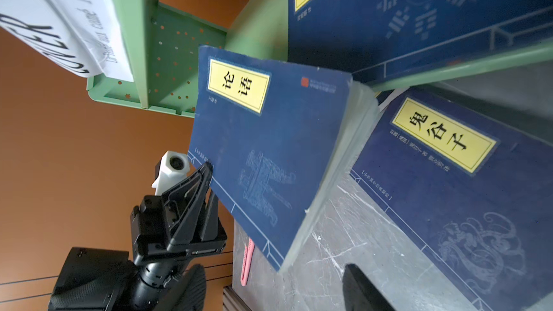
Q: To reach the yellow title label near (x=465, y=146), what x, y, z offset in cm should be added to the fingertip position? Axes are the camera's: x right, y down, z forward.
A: (17.3, -5.5, 9.8)
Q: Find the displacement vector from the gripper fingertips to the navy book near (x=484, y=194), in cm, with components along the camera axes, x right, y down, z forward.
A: (17.7, -1.7, 8.5)
